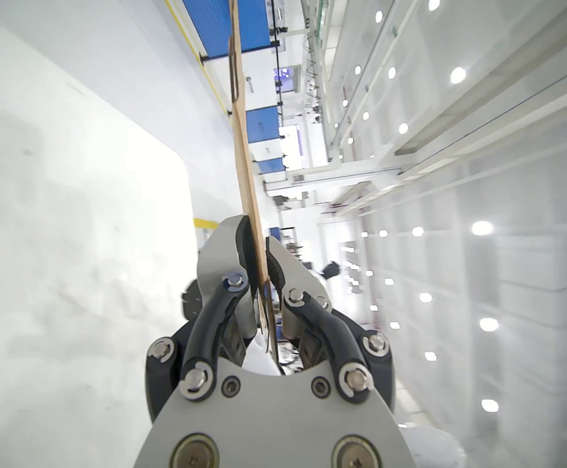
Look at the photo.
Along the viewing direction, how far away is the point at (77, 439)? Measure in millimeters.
~228mm
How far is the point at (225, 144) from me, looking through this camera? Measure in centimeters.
~366.0cm
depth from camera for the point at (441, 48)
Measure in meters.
~3.247m
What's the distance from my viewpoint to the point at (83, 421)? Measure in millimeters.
~243mm
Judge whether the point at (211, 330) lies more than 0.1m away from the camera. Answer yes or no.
no
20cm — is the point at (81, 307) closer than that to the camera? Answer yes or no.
no
